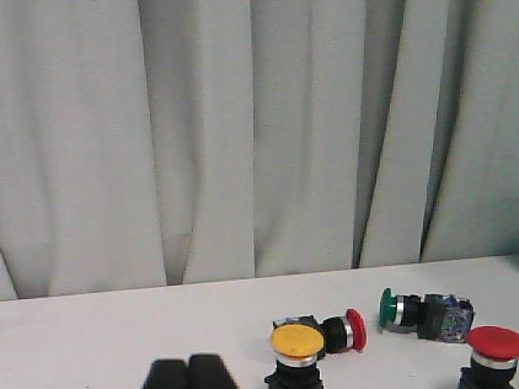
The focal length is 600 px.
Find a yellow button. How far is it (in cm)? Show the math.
Position in the image: (297, 340)
Opposite edges: (271, 340), (324, 340)
Apparent size = 324 - 271 = 53 px
True size ~ 3.7 cm
Distance from the camera = focal length * true size / apparent size = 600 * 3.7 / 53 = 41.9 cm
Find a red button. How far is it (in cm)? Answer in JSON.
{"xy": [497, 342], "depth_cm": 41.3}
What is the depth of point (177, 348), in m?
0.557
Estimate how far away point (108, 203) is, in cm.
63.2
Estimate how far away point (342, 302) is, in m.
0.636
